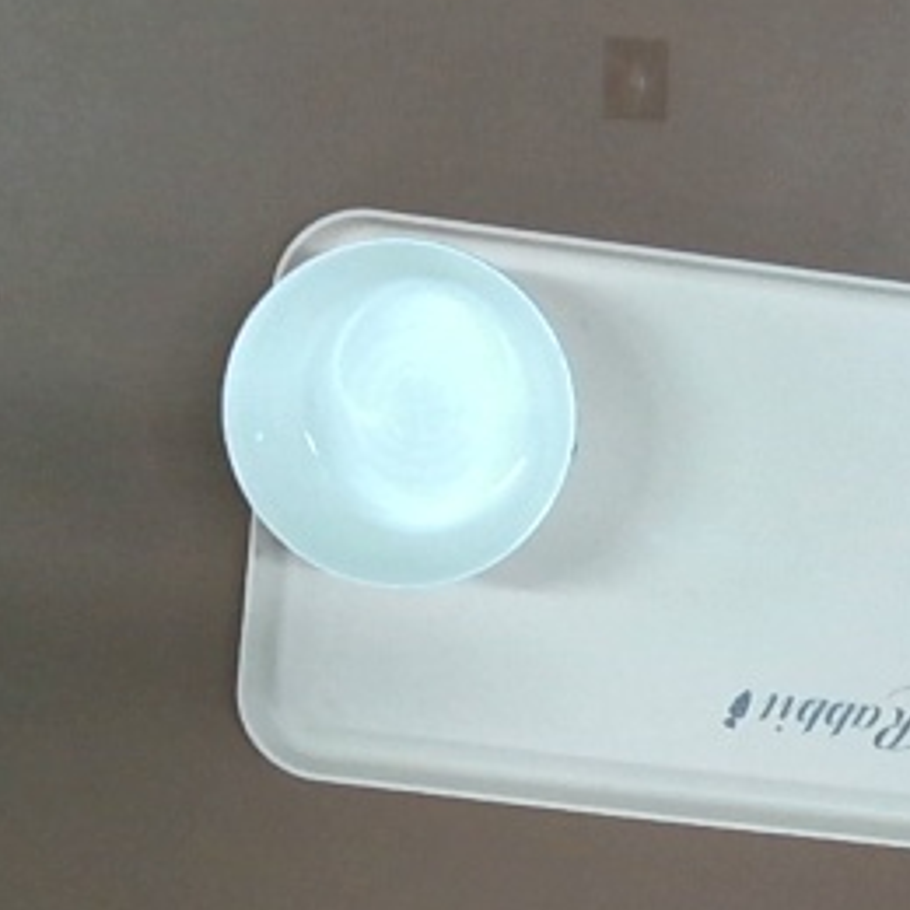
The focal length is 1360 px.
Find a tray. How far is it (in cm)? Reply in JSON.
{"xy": [764, 624], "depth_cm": 53.2}
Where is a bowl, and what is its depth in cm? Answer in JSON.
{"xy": [397, 383], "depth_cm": 49.6}
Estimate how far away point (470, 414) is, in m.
0.50
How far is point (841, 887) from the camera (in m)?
0.55
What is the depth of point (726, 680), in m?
0.54
